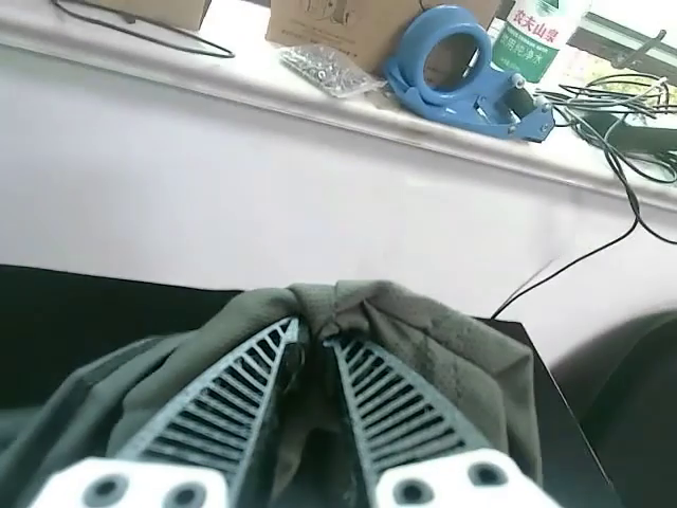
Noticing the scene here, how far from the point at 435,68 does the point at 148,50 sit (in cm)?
28.4

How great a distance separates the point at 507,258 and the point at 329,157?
0.28 meters

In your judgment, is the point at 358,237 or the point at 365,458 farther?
the point at 358,237

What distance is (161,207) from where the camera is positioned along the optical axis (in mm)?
490

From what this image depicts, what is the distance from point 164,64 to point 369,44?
20.8 centimetres

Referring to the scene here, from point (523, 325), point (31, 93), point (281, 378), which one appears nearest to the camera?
point (281, 378)

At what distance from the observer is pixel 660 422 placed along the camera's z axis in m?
0.62

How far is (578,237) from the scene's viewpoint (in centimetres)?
60.8

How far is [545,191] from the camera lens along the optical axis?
1.820 feet

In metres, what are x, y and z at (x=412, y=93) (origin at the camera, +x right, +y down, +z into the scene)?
(0.060, -0.159, 0.474)

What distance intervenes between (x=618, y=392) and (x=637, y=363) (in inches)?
2.00

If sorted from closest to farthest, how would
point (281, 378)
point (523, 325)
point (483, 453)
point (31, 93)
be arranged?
point (483, 453) < point (281, 378) < point (31, 93) < point (523, 325)

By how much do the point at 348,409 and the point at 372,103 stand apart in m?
0.42

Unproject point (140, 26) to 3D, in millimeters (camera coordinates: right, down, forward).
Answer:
(-184, -198, 416)

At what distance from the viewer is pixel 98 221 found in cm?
48.9

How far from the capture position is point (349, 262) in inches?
22.48

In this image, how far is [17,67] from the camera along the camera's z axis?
39.2 cm

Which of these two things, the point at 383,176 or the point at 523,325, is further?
the point at 523,325

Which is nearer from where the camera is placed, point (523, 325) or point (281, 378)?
point (281, 378)

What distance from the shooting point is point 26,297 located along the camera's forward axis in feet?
1.50

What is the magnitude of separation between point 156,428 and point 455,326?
0.273 ft

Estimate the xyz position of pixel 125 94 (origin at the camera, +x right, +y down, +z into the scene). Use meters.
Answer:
(-0.198, -0.140, 0.419)

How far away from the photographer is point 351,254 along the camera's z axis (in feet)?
1.85
